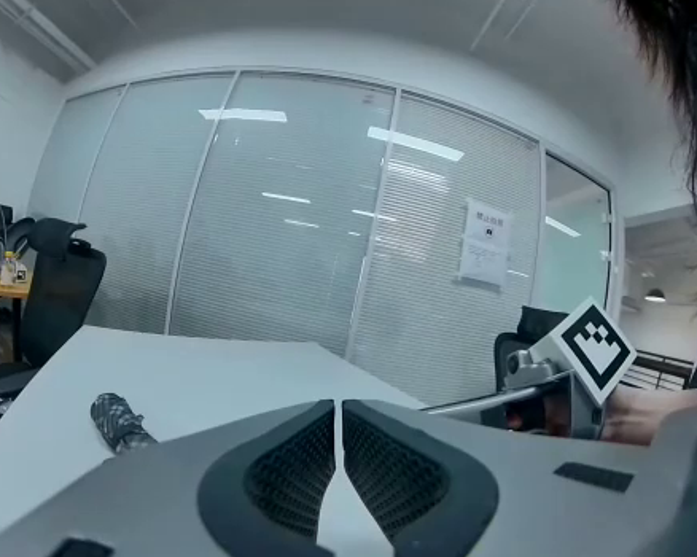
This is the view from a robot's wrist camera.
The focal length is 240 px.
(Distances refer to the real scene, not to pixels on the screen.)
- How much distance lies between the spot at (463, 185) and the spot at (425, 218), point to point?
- 0.35 m.
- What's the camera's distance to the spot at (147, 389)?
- 0.41 m.
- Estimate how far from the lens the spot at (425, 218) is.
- 1.32 m.
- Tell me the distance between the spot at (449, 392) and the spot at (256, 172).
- 1.72 m.
